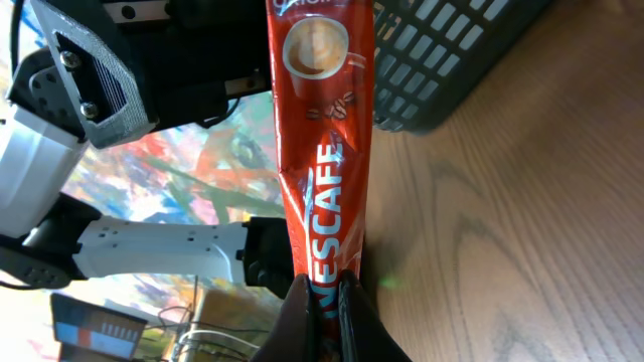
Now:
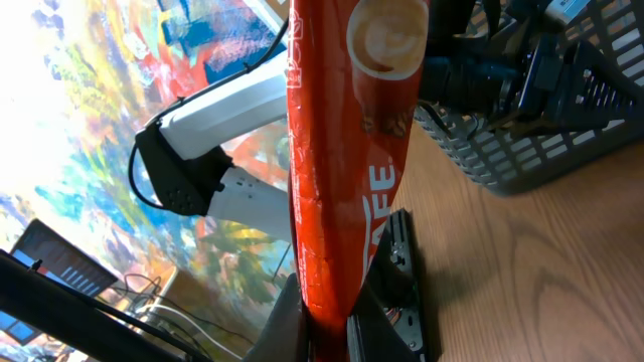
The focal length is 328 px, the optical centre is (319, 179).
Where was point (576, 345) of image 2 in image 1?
[492, 305]
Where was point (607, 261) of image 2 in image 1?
[517, 187]
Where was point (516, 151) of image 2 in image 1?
[400, 83]
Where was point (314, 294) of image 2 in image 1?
moved
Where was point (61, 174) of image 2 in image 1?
hidden
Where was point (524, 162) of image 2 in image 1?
[418, 91]
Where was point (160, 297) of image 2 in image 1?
[194, 322]
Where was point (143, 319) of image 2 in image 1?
[185, 348]
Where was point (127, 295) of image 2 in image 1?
[167, 329]
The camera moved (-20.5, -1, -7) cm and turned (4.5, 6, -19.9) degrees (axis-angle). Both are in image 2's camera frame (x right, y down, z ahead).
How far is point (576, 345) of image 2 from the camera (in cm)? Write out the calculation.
Same point in image 1: (492, 305)
Lens distortion: small
Corrected for the turn = (492, 305) rotated by (-4.5, -6, 19.9) degrees = (400, 375)
Shift in x = 400 - 576 = -176 px
Pixels from centre = 400 - 319 = 81 px
Depth = (focal length * move right - pixels from centre * move ahead) / shift = (328 * (-20.5) - 81 * (-7)) / (-176) = (-6724 - (-567)) / (-176) = -6157 / (-176) = 35.0 cm
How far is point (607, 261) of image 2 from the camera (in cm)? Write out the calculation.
Same point in image 1: (517, 187)
Lens distortion: small
Corrected for the turn = (517, 187) rotated by (-4.5, -6, 19.9) degrees = (458, 270)
Shift in x = 458 - 607 = -149 px
Pixels from centre = 458 - 319 = 139 px
Depth = (focal length * move right - pixels from centre * move ahead) / shift = (328 * (-20.5) - 139 * (-7)) / (-149) = (-6724 - (-973)) / (-149) = -5751 / (-149) = 38.6 cm
